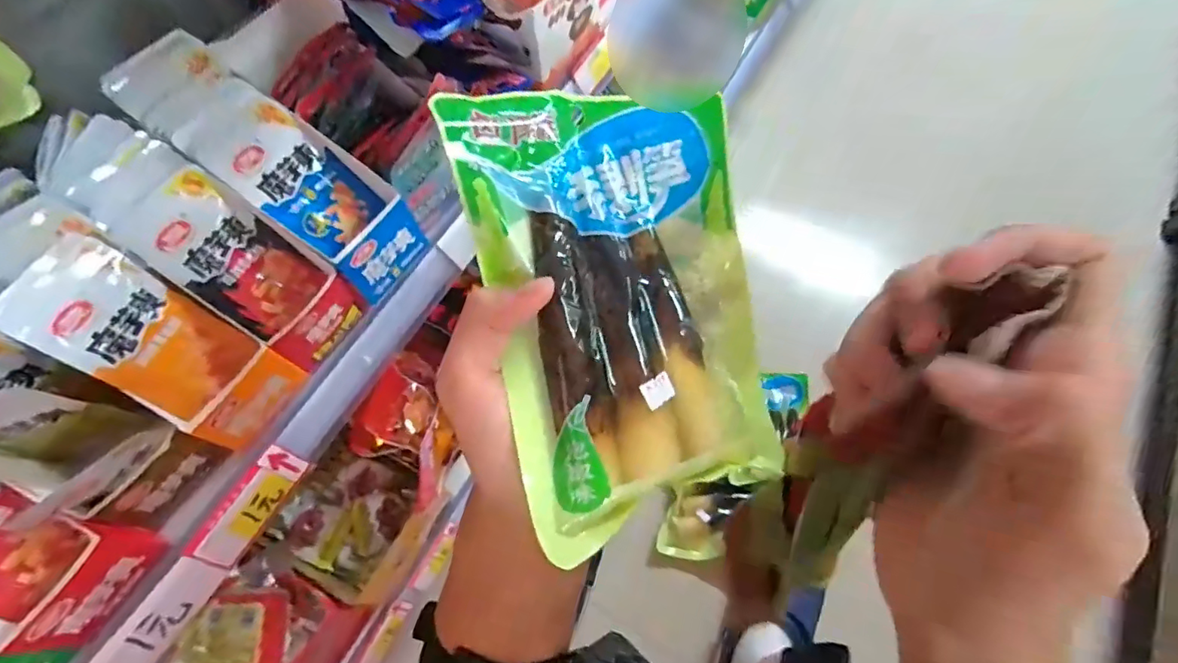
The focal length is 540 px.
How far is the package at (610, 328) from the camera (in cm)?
25.4
